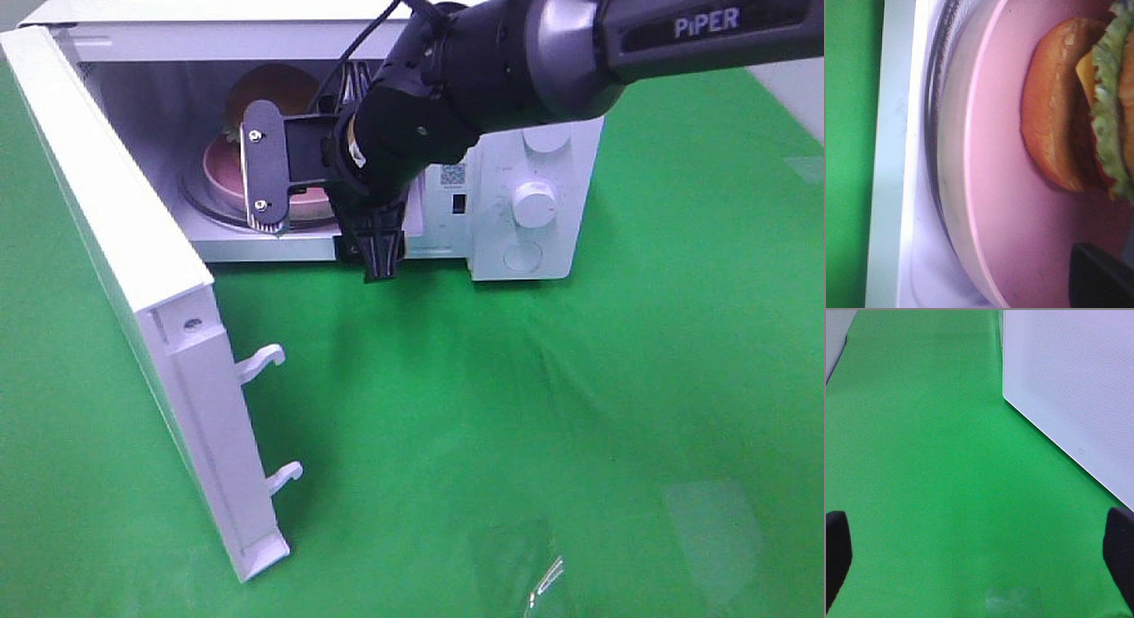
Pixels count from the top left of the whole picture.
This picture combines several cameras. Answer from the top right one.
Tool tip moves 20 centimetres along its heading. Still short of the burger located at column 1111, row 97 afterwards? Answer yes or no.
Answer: No
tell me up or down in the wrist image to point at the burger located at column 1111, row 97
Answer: Up
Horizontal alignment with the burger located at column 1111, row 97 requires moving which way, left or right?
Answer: Right
